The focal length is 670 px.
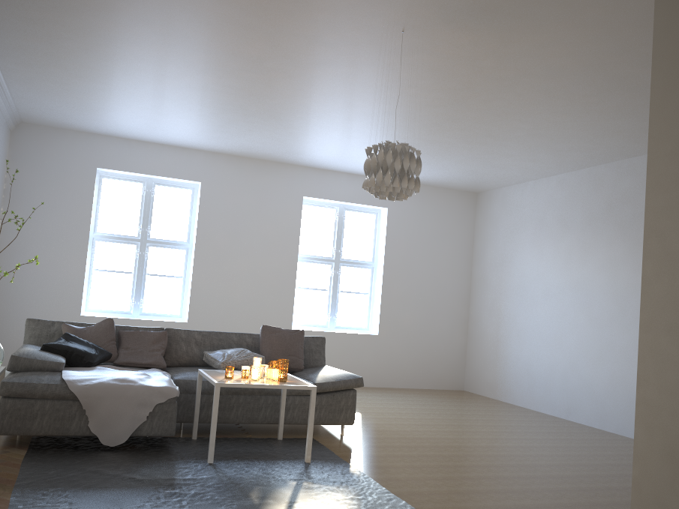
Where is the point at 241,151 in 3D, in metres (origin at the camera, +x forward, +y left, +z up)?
(8.01, 1.18, 1.24)

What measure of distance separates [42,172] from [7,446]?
414cm

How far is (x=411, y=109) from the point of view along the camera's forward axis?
577 centimetres

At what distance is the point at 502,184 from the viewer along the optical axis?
8719mm

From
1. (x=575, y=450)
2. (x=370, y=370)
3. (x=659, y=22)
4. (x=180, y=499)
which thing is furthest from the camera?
(x=370, y=370)

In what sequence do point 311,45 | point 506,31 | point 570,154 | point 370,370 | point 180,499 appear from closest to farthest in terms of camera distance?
point 180,499 → point 506,31 → point 311,45 → point 570,154 → point 370,370

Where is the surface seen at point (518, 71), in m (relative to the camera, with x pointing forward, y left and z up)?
(4.67, -1.25, 1.29)

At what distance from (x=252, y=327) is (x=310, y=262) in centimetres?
119

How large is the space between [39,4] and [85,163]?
12.0 feet

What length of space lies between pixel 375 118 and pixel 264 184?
8.65 feet

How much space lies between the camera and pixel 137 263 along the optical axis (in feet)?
26.3

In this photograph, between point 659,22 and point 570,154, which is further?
point 570,154

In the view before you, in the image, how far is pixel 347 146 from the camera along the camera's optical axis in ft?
24.0

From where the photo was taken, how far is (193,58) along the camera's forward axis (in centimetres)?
493

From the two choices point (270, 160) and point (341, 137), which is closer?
point (341, 137)

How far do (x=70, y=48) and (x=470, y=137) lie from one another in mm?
3656

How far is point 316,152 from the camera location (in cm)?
772

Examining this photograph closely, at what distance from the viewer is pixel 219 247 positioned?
816 cm

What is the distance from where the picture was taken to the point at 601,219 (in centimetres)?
711

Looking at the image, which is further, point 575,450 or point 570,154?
point 570,154

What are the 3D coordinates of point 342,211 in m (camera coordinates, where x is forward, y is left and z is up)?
(8.97, -0.04, 0.58)

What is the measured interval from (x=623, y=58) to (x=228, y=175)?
16.7 feet

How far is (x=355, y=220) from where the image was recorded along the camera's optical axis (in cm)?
909
